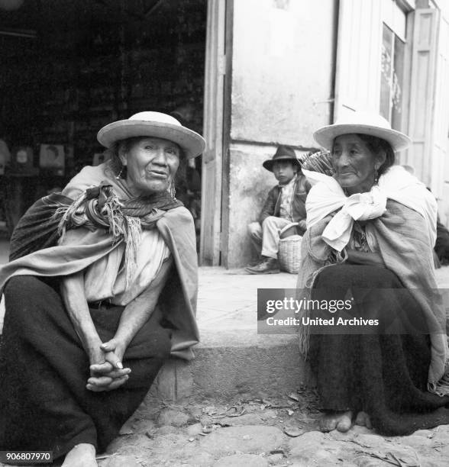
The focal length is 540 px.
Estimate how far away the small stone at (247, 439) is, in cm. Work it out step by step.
Endpoints: (199, 443), (284, 437)
True size ≈ 36.4 cm
Apparent size = √((284 − 199)² + (443 − 437)²) = 85 px
Distance = focal length × true size ÷ apparent size = 540 × 36.4 ÷ 85 = 231.2 cm
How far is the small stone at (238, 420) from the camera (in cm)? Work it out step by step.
Endpoints: (218, 424), (262, 420)
True size ≈ 21.0 cm
Apparent size = √((262 − 218)² + (424 − 420)²) = 44 px
Distance = focal length × true size ÷ apparent size = 540 × 21.0 ÷ 44 = 257.7 cm
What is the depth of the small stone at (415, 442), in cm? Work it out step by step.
Endpoints: (399, 441), (432, 441)
True size ≈ 13.3 cm
Apparent size = 432 − 399 = 33 px
Distance = focal length × true size ÷ apparent size = 540 × 13.3 ÷ 33 = 217.6 cm
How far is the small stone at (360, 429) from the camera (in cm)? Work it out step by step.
Endpoints: (350, 429), (374, 433)
True size ≈ 10.0 cm
Apparent size = √((374 − 350)² + (433 − 429)²) = 24 px
Distance = focal length × true size ÷ apparent size = 540 × 10.0 ÷ 24 = 225.0 cm
